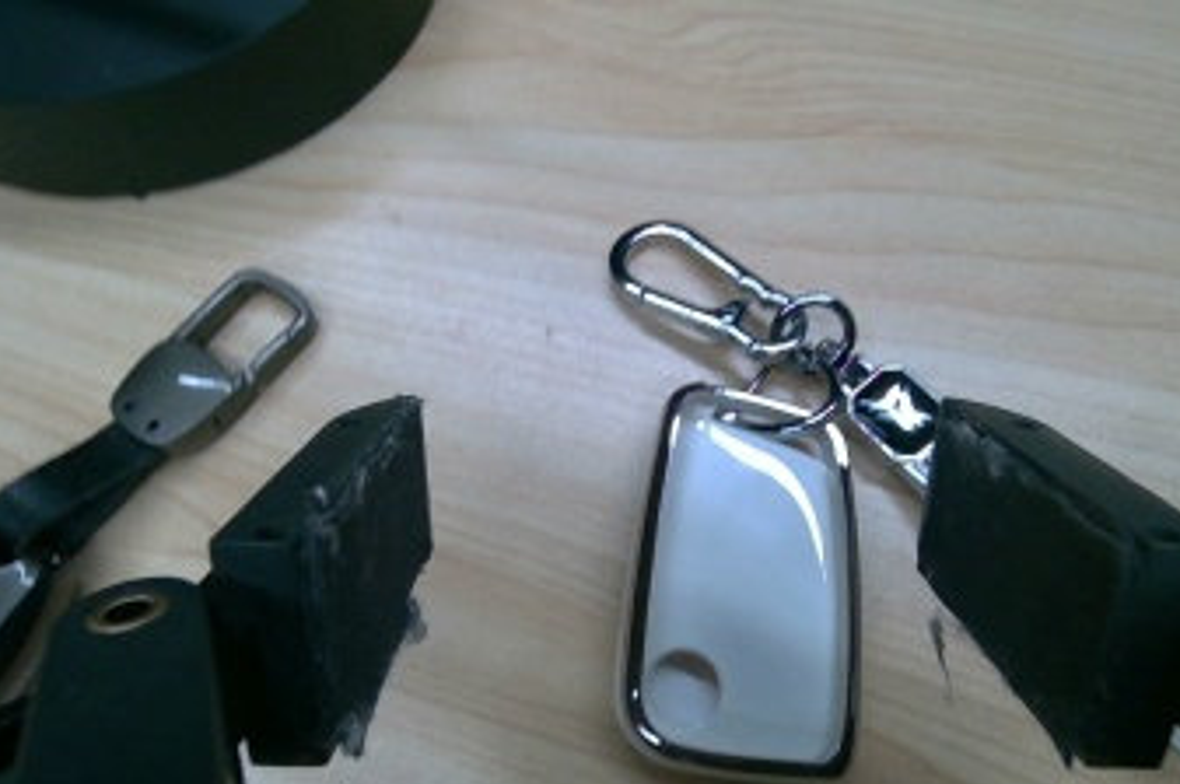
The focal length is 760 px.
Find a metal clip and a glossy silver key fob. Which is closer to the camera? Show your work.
Metal clip: pixel (180, 397), depth ≈ 14.9 cm
Glossy silver key fob: pixel (737, 680), depth ≈ 12.8 cm
Depths: 12.8 < 14.9
Closer: glossy silver key fob
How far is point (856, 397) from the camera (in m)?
0.149
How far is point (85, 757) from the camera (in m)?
0.050
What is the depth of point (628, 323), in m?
0.163
